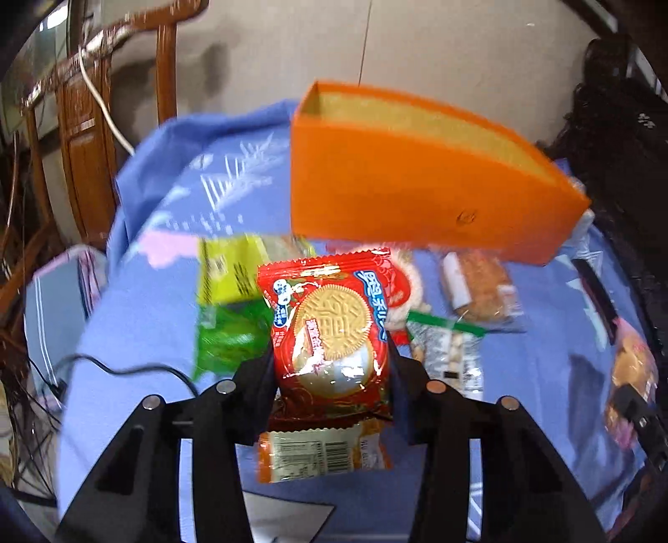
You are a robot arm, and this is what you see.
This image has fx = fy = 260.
<question>Looking at this photo, is the orange box near column 386, row 164 or the red biscuit packet near column 328, row 302 farther from where the picture was taken?</question>
<answer>the orange box</answer>
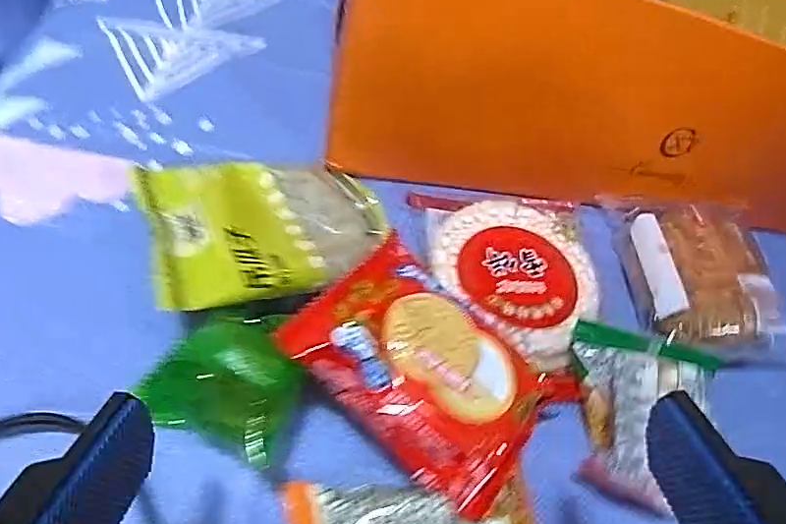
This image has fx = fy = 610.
<question>Looking at this photo, is the green packet near column 236, row 233 or the red biscuit packet near column 437, row 388 farther from where the picture was taken?</question>
<answer>the green packet</answer>
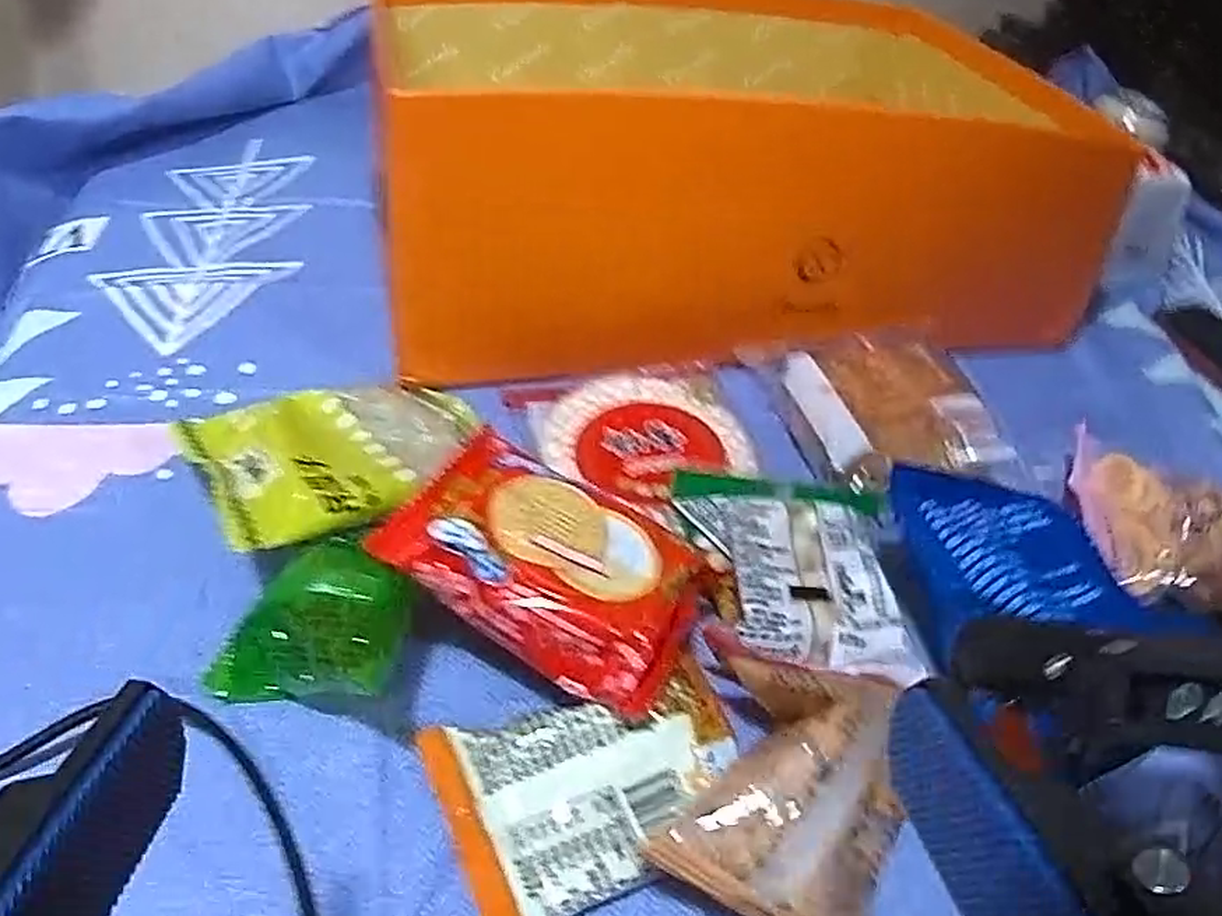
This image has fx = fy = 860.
<question>Looking at this photo, is the orange box near column 621, row 169 or the red biscuit packet near column 551, row 567 farther from where the picture was taken?</question>
<answer>the orange box</answer>
